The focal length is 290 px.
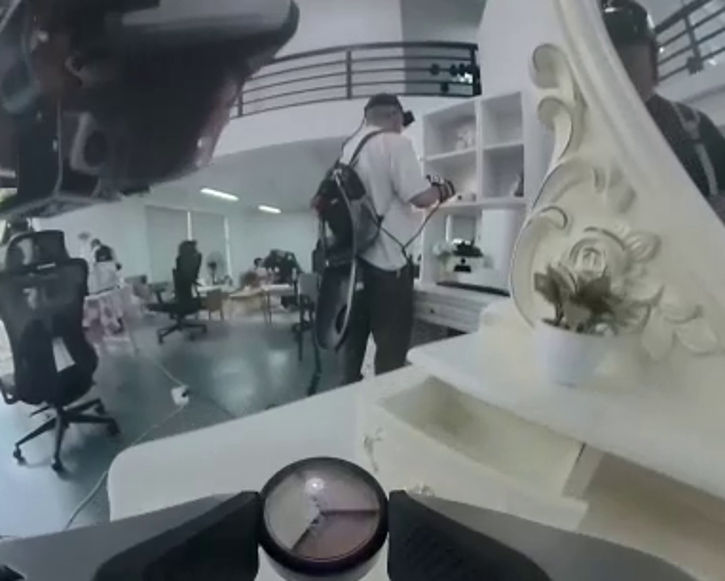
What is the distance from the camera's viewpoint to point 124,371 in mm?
2035

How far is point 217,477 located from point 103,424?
1.943m

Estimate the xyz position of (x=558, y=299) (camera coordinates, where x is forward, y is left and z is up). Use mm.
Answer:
(208, -155, -2)

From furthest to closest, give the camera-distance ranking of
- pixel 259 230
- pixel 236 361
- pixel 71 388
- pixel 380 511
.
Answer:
pixel 259 230
pixel 236 361
pixel 71 388
pixel 380 511

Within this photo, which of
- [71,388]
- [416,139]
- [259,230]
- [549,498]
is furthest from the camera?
[259,230]

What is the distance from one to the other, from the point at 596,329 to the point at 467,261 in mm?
2647

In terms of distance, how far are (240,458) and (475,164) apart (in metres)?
1.991

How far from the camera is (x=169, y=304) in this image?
291.4 centimetres

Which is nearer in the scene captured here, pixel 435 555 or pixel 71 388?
pixel 435 555

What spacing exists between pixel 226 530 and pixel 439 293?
5.231 feet

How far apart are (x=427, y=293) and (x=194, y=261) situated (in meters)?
2.581

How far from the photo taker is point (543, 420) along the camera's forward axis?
0.164 meters

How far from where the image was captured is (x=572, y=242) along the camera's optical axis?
0.260 metres

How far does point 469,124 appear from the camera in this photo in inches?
69.84

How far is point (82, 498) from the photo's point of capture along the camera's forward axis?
2.350 ft

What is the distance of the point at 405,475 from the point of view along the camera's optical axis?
16.8cm

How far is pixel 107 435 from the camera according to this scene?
117.5 cm

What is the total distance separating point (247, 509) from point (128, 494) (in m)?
0.214

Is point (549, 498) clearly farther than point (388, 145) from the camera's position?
No

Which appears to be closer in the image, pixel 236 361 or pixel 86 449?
pixel 86 449

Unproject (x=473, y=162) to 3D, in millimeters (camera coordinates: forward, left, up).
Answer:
(1780, -703, 826)

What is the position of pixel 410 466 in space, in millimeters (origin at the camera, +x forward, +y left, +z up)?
(164, -34, -113)

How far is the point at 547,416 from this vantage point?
16.4 centimetres
